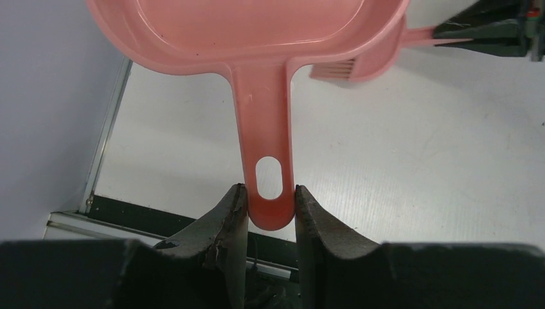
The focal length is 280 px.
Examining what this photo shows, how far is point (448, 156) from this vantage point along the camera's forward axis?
0.379 m

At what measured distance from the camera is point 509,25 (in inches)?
10.30

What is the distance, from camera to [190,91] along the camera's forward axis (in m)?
0.403

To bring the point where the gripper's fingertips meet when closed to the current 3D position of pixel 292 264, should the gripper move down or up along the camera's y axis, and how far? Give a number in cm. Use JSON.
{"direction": "down", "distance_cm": 12.5}

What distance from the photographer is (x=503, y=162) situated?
37.6cm

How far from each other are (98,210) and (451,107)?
518 millimetres

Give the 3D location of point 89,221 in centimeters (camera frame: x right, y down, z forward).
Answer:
(-26.3, 8.9, 38.7)

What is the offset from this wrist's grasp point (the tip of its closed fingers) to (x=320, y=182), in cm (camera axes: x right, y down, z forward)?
(6.1, 1.6, 23.3)

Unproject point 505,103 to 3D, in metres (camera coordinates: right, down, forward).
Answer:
(0.320, -0.075, 0.385)

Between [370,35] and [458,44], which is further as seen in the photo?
[458,44]

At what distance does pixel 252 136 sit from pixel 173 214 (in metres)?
0.301

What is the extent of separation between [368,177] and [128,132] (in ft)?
1.135

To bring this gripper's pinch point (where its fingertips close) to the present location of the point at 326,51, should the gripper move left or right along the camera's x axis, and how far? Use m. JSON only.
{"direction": "right", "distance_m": 0.023}

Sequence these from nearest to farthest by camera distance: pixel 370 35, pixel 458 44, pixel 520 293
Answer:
1. pixel 520 293
2. pixel 370 35
3. pixel 458 44

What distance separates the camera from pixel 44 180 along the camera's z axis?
360 millimetres

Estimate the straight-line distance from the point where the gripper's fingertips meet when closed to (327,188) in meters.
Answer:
0.243

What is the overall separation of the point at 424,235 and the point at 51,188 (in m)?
0.507

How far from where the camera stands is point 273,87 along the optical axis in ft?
0.399

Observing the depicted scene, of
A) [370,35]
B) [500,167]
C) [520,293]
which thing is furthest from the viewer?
[500,167]

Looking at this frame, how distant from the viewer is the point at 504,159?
1.235ft

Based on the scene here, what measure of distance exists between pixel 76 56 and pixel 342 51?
38.7 centimetres

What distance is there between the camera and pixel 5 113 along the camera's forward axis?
295 mm

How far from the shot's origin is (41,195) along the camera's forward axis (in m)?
0.362

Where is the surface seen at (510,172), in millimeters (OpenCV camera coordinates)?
(318, 20, 374)

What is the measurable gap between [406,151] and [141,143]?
37.2 cm

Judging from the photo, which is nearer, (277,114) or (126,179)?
(277,114)

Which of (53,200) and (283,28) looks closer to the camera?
(283,28)
